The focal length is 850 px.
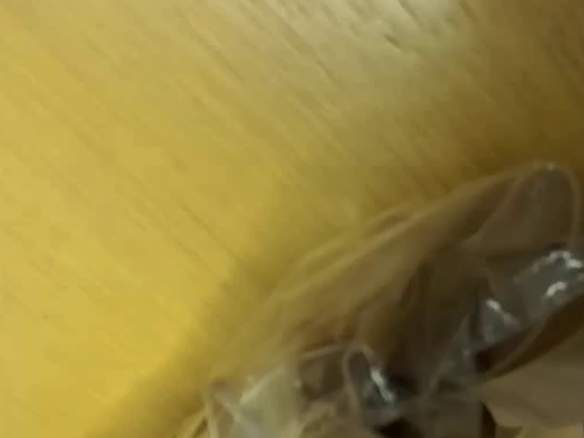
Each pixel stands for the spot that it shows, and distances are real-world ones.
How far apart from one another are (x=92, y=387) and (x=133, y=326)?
0.144ft

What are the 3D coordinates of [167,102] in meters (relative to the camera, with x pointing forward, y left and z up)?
(0.196, 0.026, 0.025)

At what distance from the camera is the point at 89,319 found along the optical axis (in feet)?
0.866

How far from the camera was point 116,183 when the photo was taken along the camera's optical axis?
220 mm

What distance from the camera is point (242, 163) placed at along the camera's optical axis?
19.9 centimetres

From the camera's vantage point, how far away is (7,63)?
208 millimetres

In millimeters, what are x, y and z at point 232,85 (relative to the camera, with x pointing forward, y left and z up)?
(185, 12, 27)

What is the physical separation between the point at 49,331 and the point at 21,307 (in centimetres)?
1.1

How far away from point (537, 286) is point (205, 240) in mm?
99

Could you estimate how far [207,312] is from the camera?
241 mm

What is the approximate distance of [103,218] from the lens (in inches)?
9.08

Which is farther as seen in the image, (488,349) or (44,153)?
(44,153)

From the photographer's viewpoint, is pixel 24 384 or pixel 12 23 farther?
pixel 24 384

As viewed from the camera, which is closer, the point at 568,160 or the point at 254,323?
the point at 568,160

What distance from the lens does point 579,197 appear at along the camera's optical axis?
6.02 inches

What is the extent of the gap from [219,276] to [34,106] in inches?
2.28

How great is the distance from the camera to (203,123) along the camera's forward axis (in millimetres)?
196

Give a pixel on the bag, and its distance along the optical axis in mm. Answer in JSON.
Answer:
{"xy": [535, 276], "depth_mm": 145}
